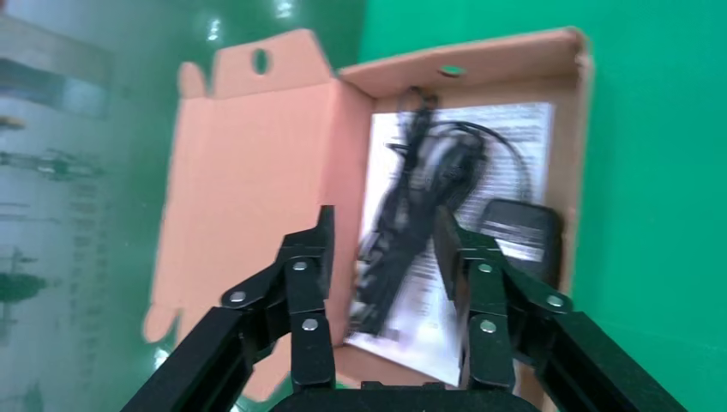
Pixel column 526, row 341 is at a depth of 10.9 centimeters.
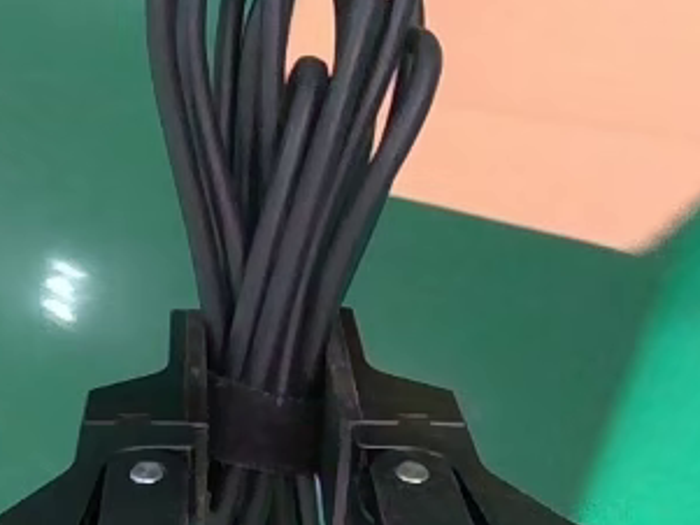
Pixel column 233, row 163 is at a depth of 15.4 centimeters.
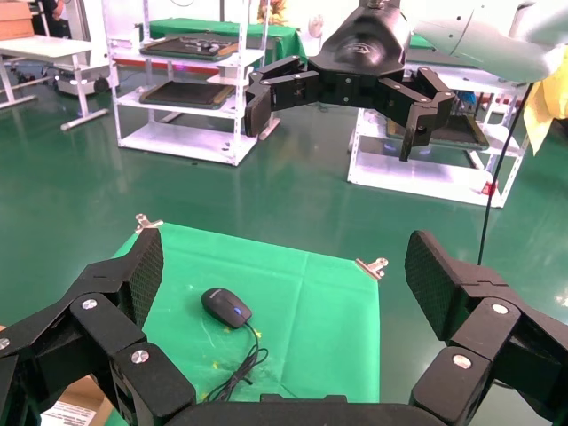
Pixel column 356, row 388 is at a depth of 63.4 centimeters.
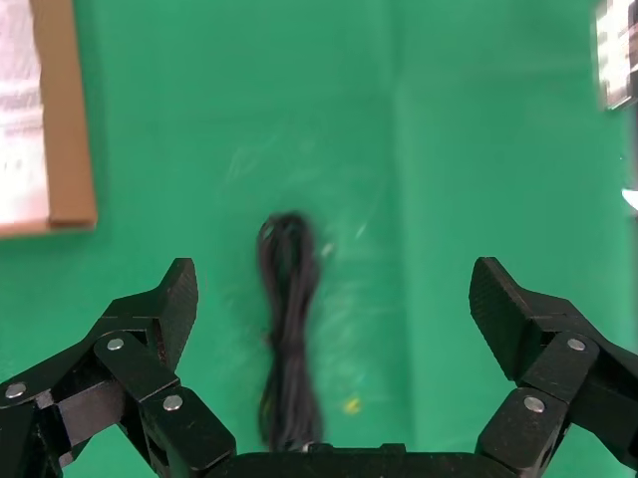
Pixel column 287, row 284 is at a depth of 30.1 centimeters.
